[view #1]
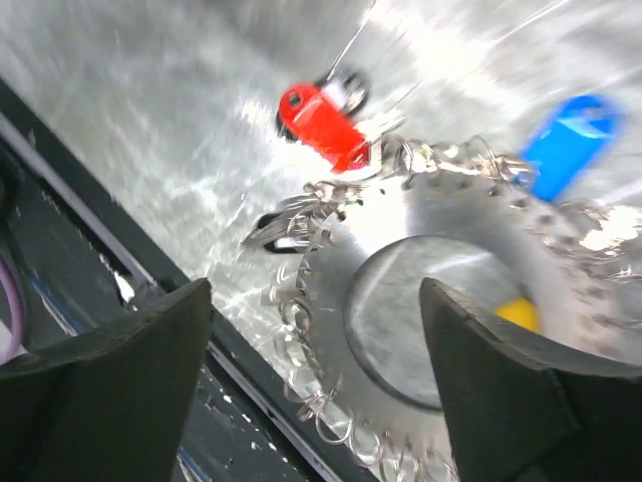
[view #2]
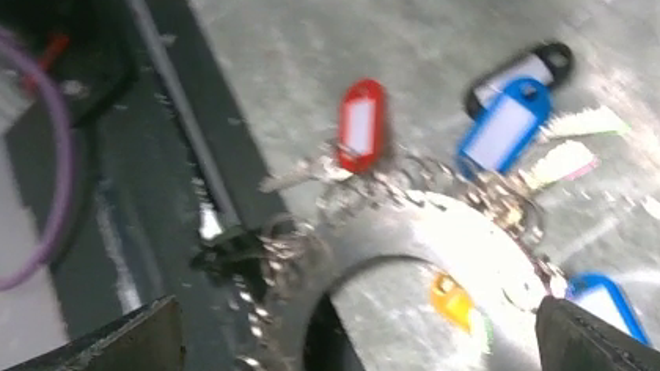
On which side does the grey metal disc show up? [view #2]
right
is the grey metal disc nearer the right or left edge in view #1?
right
